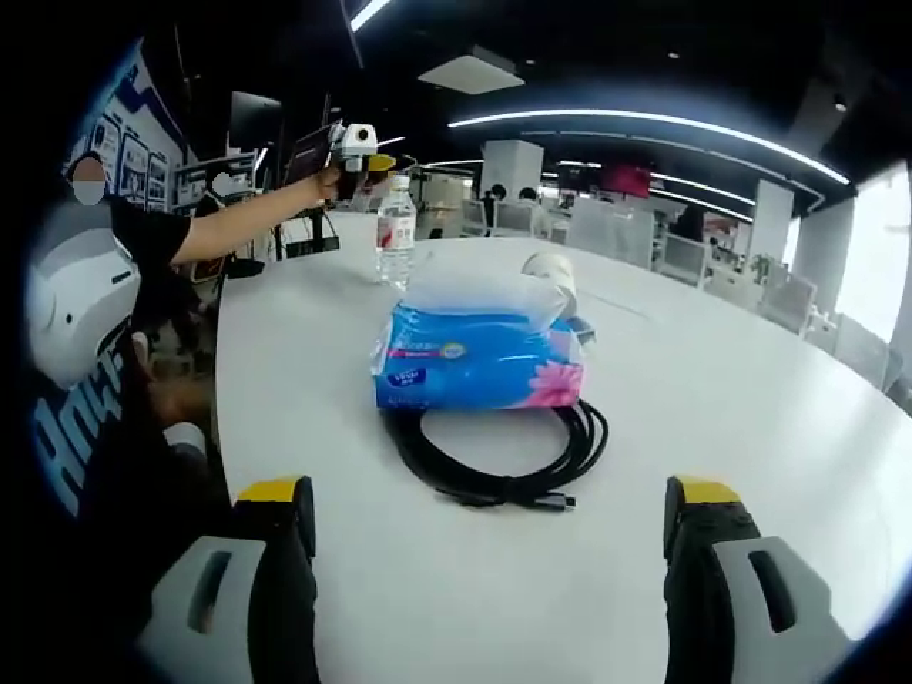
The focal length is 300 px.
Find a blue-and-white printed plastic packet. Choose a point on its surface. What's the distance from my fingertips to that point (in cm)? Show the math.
Where the fingertips would meet: pixel (507, 470), depth: about 12.8 cm
Blue-and-white printed plastic packet: pixel (470, 341), depth: about 20.3 cm
Forward = object depth - fingertip depth = 20.3 - 12.8 = 7.5 cm
Right of the fingertips: about -1.9 cm
Down from the fingertips: about -5.9 cm
Straight-line distance = sqrt(forward^2 + right^2 + down^2) = sqrt(7.5^2 + (-1.9)^2 + (-5.9)^2) = 9.7 cm
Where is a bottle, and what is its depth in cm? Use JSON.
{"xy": [396, 213], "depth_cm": 40.6}
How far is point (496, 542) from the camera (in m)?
0.129
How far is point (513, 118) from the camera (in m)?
3.391
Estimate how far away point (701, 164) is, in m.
2.874
